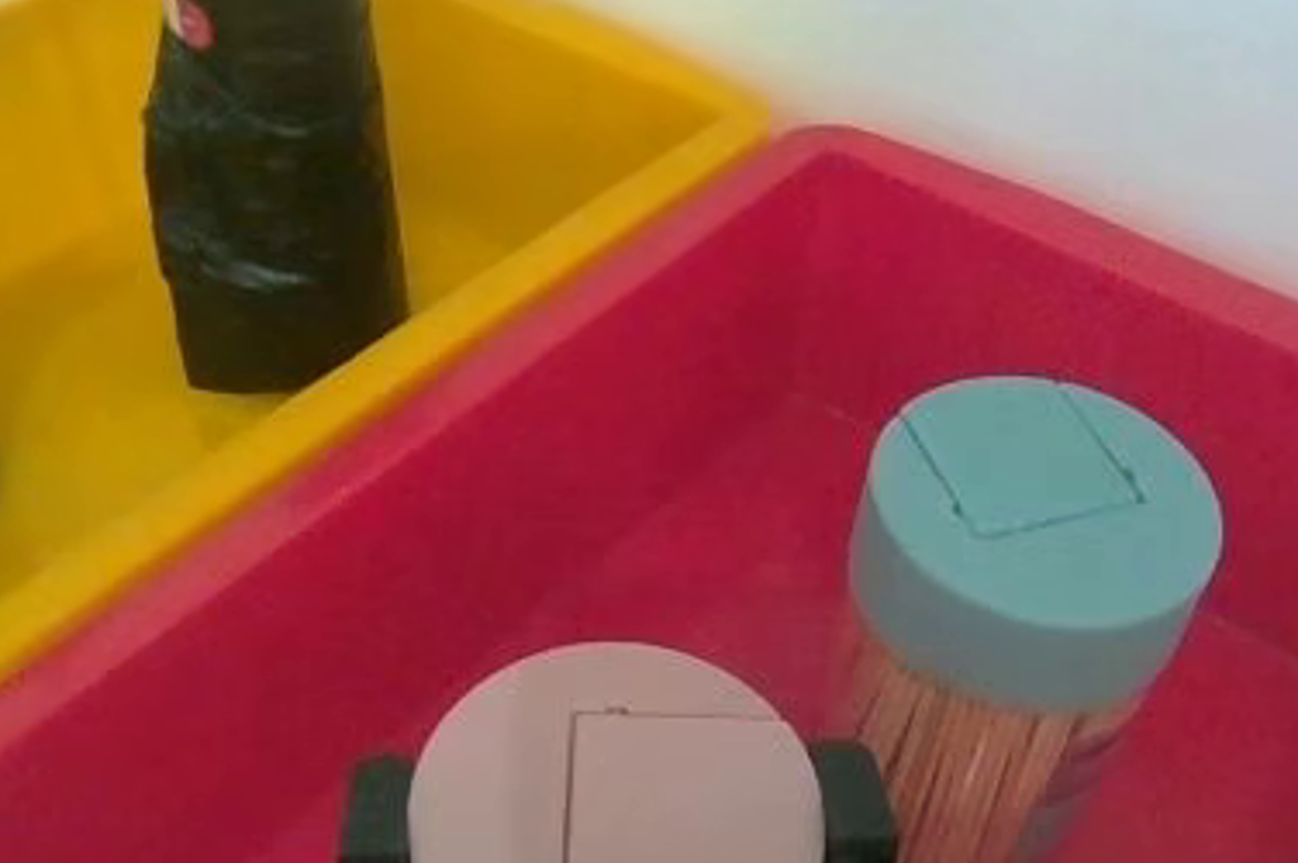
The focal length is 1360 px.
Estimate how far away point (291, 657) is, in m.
0.219
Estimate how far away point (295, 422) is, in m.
0.223
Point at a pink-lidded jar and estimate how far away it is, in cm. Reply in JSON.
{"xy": [602, 819], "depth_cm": 15.3}
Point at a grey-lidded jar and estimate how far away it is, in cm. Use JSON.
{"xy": [1033, 522], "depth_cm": 18.7}
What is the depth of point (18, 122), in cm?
32.8
